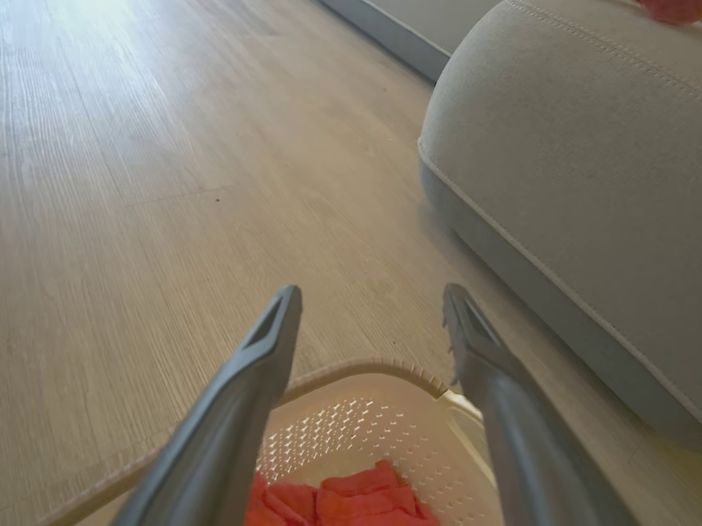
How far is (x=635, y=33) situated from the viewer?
307 mm

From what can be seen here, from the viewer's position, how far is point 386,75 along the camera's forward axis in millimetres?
986

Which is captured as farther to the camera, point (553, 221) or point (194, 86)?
point (194, 86)

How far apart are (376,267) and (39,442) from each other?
15.48 inches

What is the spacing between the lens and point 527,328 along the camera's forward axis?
49.7 centimetres

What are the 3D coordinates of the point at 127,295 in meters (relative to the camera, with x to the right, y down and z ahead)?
(-0.252, 0.036, 0.423)

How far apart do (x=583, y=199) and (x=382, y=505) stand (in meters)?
0.347

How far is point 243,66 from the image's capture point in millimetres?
845

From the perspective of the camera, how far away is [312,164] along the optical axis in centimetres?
64.9

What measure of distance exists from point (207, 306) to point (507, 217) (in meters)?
0.376

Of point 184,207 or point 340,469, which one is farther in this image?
point 184,207

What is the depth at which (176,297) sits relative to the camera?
1.419ft

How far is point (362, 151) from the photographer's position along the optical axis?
27.97 inches

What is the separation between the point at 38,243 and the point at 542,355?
0.653 metres

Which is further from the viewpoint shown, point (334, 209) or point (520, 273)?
point (334, 209)

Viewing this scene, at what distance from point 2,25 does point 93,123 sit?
448 mm

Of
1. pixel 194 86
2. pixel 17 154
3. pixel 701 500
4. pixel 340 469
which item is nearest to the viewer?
pixel 340 469

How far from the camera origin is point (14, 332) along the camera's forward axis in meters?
0.376

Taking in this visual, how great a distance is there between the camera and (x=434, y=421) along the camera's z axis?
0.258 metres

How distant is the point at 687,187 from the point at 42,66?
101.6cm

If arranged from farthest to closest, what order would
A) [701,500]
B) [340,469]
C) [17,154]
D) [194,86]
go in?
[194,86] > [17,154] > [701,500] > [340,469]

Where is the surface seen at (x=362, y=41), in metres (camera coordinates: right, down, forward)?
(0.035, -0.726, 1.136)

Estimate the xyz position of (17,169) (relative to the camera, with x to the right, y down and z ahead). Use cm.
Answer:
(-46.1, -13.0, 51.2)
